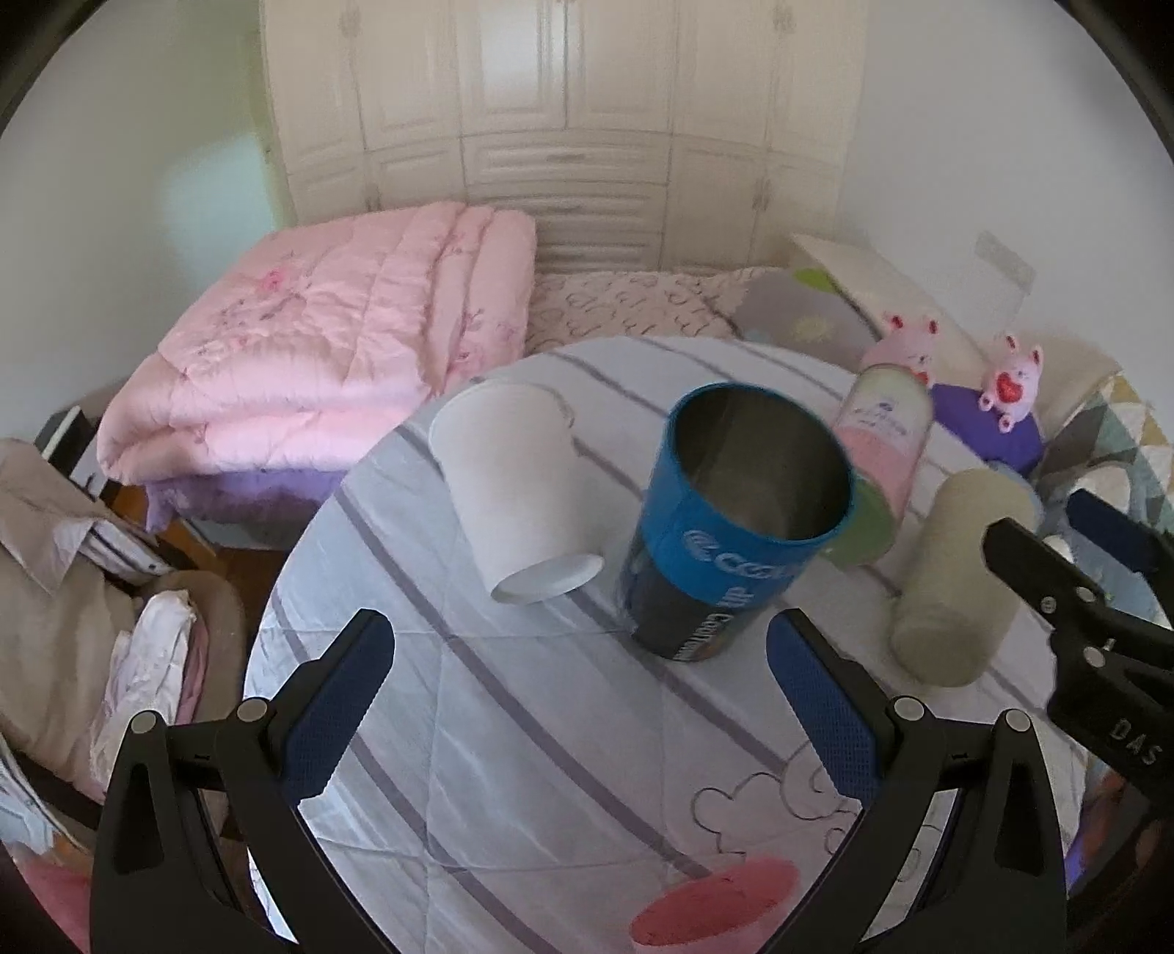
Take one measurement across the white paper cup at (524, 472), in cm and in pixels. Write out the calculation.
Real size ≈ 10.5 cm
Edges: (488, 379), (571, 591)
Apparent size = √((571 − 488)² + (591 − 379)²) = 228 px
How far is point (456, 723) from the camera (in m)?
0.169
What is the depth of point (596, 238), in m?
1.642
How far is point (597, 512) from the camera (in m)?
0.241
